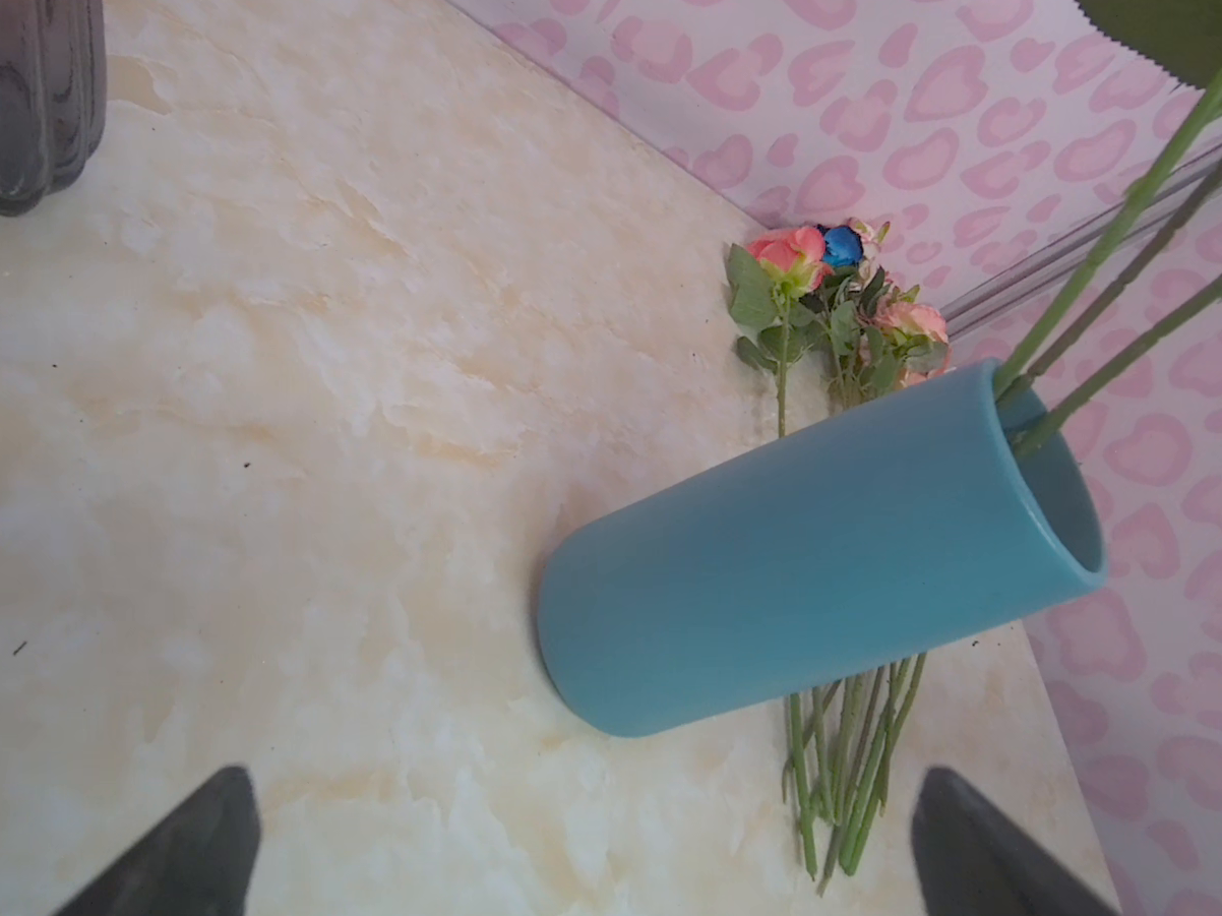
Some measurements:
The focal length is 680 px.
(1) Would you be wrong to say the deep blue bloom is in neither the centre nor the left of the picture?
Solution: no
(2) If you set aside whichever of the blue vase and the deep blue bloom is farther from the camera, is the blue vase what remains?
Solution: yes
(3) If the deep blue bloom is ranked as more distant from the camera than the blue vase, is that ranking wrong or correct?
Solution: correct
